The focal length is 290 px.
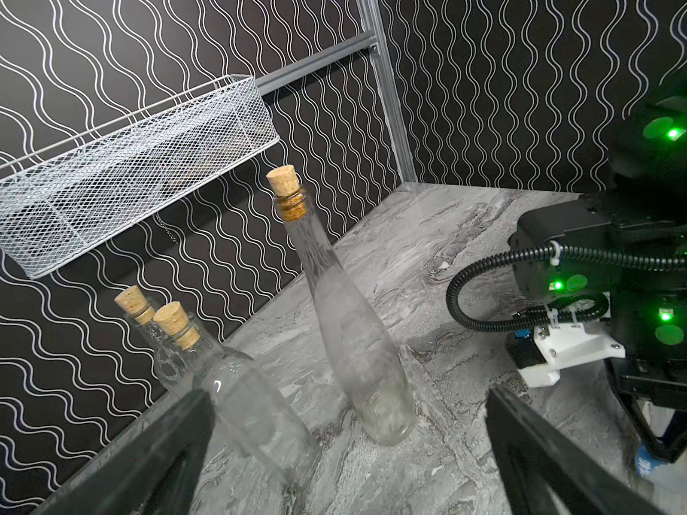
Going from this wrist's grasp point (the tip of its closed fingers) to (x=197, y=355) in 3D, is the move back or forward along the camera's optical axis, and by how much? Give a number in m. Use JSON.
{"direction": "forward", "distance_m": 0.170}

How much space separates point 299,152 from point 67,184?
449 millimetres

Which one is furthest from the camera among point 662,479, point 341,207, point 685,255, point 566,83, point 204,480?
point 341,207

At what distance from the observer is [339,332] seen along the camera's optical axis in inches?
11.09

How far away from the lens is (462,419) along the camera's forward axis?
365mm

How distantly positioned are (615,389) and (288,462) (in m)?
0.34

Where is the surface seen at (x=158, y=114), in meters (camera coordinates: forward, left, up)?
(0.511, 0.328, 0.239)

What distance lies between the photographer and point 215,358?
28.1 centimetres

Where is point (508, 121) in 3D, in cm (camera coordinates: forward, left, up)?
(65.5, -38.9, 30.2)

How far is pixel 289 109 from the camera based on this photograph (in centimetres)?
67.4

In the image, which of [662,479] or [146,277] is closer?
[662,479]

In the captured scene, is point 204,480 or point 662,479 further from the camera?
point 204,480

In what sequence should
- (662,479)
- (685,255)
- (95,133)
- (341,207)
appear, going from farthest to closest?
(341,207) > (95,133) > (662,479) > (685,255)

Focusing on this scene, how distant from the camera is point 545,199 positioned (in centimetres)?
61.3

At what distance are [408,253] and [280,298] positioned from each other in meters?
0.31

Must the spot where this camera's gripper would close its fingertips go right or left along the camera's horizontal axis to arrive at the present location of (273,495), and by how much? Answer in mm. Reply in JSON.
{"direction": "left", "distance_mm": 91}

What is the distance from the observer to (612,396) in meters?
0.33

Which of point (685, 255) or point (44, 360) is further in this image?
point (44, 360)

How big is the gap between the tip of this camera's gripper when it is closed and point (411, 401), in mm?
304

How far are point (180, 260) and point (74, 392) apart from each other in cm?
26.6

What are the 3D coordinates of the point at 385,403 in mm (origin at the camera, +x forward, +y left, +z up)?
(330, -47, -153)

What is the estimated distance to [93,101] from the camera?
1.509 ft

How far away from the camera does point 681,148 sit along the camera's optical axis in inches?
6.92

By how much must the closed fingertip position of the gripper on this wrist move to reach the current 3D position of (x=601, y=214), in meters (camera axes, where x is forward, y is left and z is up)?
(0.114, -0.192, 0.076)

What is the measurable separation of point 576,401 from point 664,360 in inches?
5.60

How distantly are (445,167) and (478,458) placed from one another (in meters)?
0.73

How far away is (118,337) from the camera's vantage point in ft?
1.81
